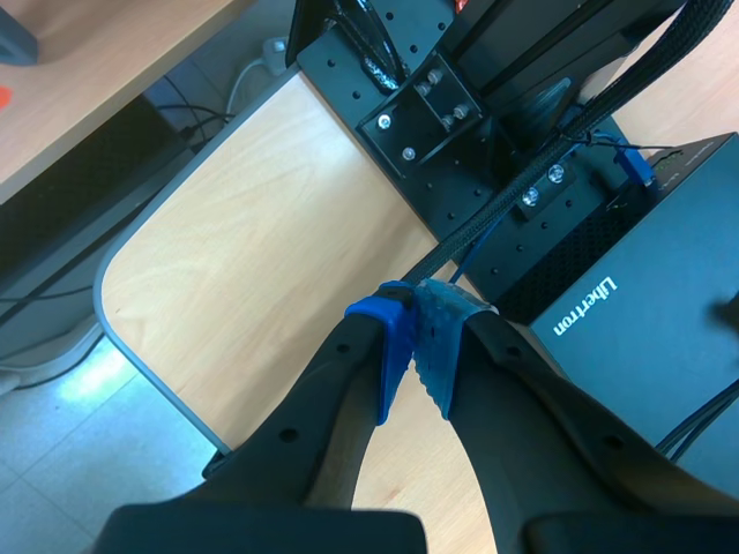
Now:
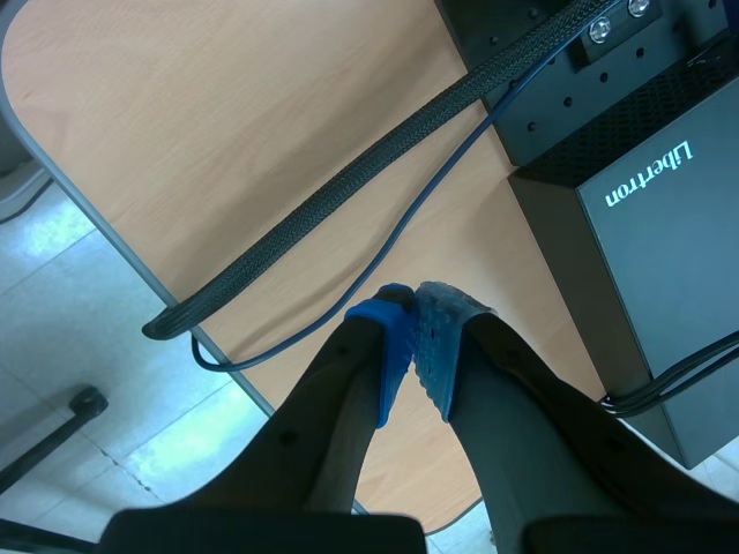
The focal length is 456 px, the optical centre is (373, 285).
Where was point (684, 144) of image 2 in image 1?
[607, 279]
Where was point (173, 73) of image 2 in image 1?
[218, 278]
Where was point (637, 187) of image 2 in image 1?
[578, 317]
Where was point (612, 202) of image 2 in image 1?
[560, 332]
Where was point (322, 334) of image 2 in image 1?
hidden
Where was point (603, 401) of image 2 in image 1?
hidden
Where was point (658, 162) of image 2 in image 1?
[590, 295]
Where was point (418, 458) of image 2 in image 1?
out of view
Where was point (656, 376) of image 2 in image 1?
hidden
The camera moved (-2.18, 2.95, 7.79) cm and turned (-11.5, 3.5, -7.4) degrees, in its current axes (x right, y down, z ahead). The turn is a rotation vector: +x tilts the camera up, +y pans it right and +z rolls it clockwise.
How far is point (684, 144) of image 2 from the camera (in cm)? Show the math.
Match in image 1: (607, 279)
Lens distortion: small
Without the rotation = (607, 279) rotated by (11.5, -3.5, 7.4) degrees = (581, 216)
Disparity in x = 581 − 684 = -103 px
Pixels from centre = 581 − 373 = 208 px
Depth = (focal length × move right − pixels from centre × move ahead) / disparity = (456 × (-2.18) − 208 × 7.79) / (-103) = (-994.08 − 1620.32) / (-103) = -2614.4 / (-103) = 25.4 cm
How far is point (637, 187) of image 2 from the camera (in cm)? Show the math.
Match in image 1: (578, 317)
Lens distortion: small
Without the rotation = (578, 317) rotated by (11.5, -3.5, 7.4) degrees = (546, 250)
Disparity in x = 546 − 637 = -91 px
Pixels from centre = 546 − 373 = 173 px
Depth = (focal length × move right − pixels from centre × move ahead) / disparity = (456 × (-2.18) − 173 × 7.79) / (-91) = (-994.08 − 1347.67) / (-91) = -2341.75 / (-91) = 25.7 cm
